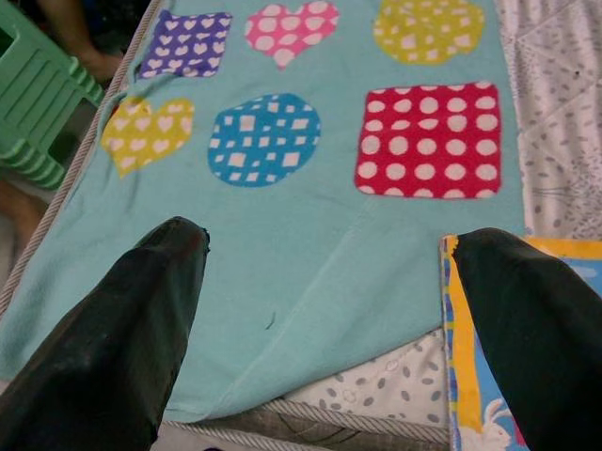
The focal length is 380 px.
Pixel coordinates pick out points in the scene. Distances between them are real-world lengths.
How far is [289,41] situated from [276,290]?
336 mm

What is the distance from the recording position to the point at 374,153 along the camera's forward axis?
1.300 ft

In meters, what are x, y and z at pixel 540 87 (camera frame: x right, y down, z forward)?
(0.248, -0.140, 0.397)

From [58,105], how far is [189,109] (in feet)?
2.28

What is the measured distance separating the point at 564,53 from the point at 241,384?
46.7 cm

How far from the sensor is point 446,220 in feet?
1.14

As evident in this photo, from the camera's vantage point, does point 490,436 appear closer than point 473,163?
Yes

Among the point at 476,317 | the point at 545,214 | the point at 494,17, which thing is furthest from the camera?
the point at 494,17

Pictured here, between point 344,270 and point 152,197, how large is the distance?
0.762ft

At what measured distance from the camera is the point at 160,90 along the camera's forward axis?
499mm

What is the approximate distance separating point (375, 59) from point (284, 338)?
13.30 inches

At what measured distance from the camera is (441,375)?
0.29 metres

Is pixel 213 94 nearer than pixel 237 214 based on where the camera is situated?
No

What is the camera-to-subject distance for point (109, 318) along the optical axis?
60 millimetres

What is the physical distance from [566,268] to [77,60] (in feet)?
3.90

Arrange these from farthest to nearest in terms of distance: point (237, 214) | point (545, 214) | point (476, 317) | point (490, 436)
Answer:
point (237, 214) → point (545, 214) → point (490, 436) → point (476, 317)

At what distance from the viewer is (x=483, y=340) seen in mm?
90

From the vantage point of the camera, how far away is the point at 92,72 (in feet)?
3.58

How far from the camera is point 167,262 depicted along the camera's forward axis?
0.07 m

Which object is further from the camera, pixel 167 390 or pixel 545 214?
pixel 545 214

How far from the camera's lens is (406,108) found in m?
0.41

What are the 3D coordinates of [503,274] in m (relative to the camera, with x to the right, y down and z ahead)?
(0.042, 0.011, 0.079)

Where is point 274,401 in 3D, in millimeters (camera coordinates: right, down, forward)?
(-22, 144, 309)
